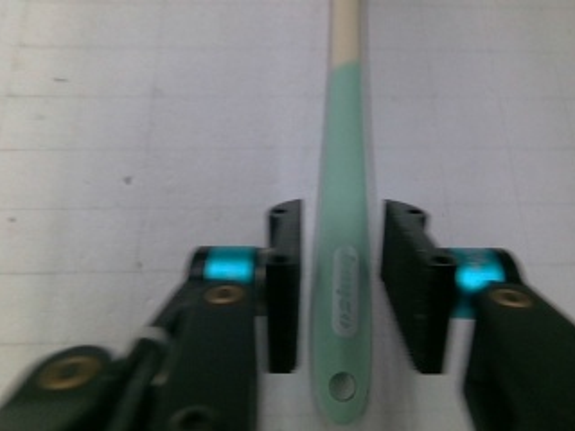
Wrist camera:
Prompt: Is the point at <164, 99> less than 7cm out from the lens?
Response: nope

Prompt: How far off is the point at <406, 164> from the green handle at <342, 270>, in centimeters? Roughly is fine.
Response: around 5cm

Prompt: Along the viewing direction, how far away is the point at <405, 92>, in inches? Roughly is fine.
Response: around 5in

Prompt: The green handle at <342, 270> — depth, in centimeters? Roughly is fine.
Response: around 9cm

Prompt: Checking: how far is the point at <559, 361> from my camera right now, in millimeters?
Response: around 52mm

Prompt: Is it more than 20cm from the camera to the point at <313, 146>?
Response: nope

